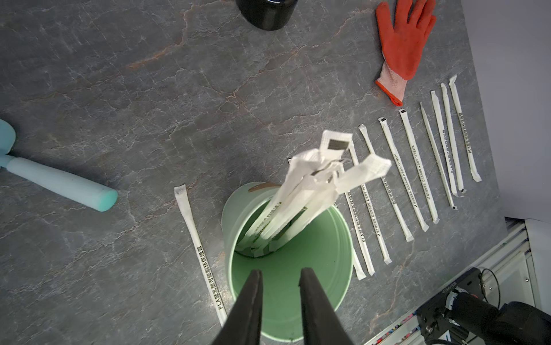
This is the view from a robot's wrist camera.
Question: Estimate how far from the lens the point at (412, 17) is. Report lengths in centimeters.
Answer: 38.6 centimeters

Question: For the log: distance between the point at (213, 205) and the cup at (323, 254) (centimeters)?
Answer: 16.4 centimeters

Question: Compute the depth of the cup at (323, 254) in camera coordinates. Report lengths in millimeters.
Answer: 197 millimeters

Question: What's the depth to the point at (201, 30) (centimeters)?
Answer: 27.9 centimeters

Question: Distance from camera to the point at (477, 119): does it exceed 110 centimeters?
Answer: No

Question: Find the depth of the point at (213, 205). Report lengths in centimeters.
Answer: 27.9 centimeters

